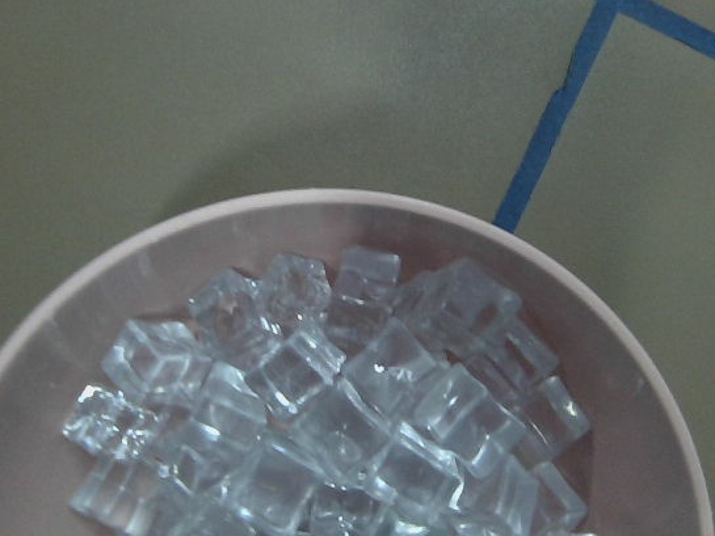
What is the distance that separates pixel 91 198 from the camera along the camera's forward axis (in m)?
0.243

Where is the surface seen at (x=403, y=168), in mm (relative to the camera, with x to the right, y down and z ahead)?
(19, -41, 248)

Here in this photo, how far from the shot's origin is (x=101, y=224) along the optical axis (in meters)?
0.244

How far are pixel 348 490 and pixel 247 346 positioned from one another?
0.056 m

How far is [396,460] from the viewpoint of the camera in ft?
0.625

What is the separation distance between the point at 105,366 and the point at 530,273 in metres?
0.133

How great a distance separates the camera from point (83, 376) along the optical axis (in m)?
0.190

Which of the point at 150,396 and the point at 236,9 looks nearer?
the point at 150,396

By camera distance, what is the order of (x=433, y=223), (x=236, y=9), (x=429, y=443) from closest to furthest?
1. (x=433, y=223)
2. (x=429, y=443)
3. (x=236, y=9)

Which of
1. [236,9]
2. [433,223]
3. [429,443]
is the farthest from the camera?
[236,9]

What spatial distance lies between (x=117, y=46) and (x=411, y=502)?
204 mm

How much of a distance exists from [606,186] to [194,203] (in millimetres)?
170

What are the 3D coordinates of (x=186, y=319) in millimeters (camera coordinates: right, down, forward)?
(-57, 17, 203)

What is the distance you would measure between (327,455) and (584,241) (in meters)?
0.139

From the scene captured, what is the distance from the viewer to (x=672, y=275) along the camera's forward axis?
25.5 centimetres

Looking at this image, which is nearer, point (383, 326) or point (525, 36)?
point (383, 326)

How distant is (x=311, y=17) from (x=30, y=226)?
14.1cm

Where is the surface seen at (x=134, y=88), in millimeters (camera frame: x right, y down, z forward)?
(-90, -72, 242)

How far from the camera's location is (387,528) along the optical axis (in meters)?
0.189

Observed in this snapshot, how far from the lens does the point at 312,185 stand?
0.247 m

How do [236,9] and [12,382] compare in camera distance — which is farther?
[236,9]

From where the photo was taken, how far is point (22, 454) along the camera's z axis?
176 millimetres

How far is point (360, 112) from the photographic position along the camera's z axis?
24.7 cm
